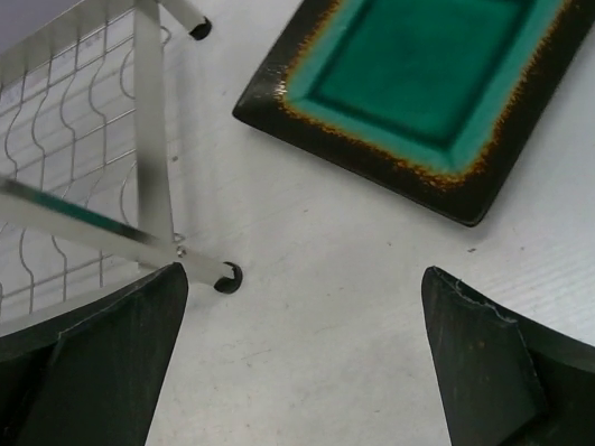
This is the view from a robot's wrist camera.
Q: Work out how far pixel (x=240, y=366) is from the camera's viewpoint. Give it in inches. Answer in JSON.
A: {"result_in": 12.0}
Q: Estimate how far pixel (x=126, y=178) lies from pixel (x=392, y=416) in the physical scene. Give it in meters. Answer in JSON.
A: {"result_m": 0.313}
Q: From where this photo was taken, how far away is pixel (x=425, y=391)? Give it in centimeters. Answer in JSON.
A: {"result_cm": 24.5}
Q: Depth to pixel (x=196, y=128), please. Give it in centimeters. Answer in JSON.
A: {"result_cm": 40.0}
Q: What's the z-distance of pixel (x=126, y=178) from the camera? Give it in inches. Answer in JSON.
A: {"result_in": 16.5}
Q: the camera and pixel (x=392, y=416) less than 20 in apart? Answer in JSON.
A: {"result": true}
